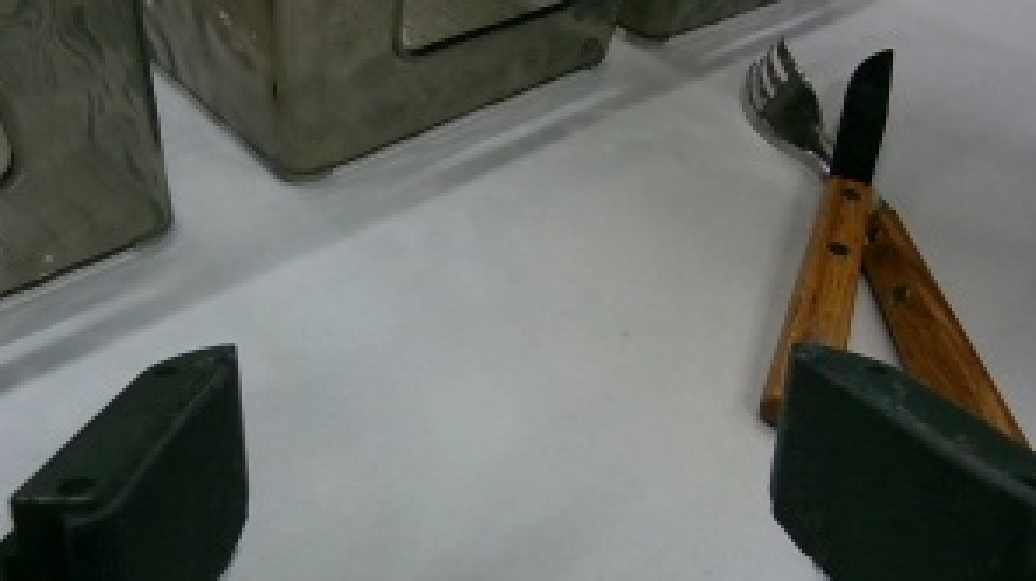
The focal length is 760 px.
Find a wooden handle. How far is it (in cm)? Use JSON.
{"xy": [820, 313], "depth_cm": 19.6}
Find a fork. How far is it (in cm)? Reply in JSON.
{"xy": [943, 362], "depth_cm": 18.8}
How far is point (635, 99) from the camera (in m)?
0.284
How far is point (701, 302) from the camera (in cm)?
21.1
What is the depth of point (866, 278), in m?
0.226
